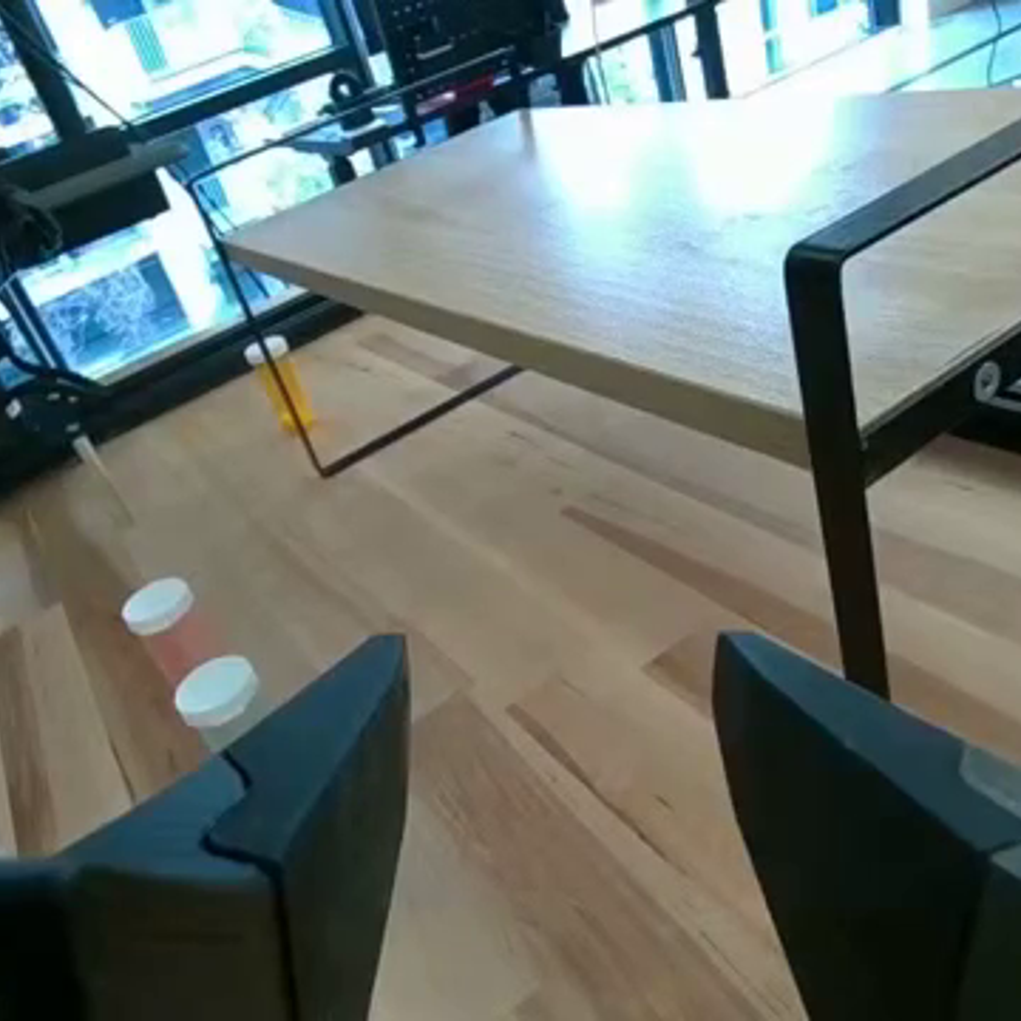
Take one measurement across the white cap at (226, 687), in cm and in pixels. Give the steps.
Real span ≈ 2.6 cm
Opposite edges: (179, 711), (252, 674)
Span in the image = √((252 − 179)² + (711 − 674)²) = 82 px
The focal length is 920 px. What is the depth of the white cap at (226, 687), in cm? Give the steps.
Depth = focal length × real span / span in the image = 920 × 2.6 / 82 = 29.2 cm
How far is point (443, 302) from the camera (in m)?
0.283
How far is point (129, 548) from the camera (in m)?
0.543
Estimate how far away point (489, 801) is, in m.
0.305
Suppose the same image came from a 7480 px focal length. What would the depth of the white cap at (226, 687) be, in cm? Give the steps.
Depth = focal length × real span / span in the image = 7480 × 2.6 / 82 = 237.2 cm
